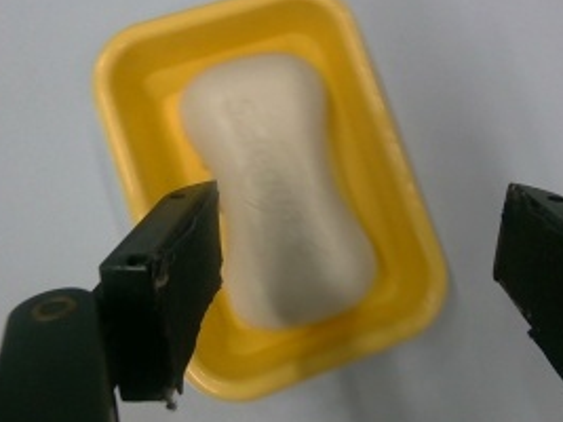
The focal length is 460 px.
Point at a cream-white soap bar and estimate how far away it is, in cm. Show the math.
Pixel: (300, 262)
Opposite edges: (244, 60), (312, 321)
Span in the image = sqrt((312 - 244)^2 + (321 - 60)^2) = 270 px
Real span: about 8.7 cm
Depth = focal length * real span / span in the image = 460 * 8.7 / 270 = 14.8 cm
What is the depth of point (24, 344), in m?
0.059
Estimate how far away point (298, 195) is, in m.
0.143
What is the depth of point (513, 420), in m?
0.185
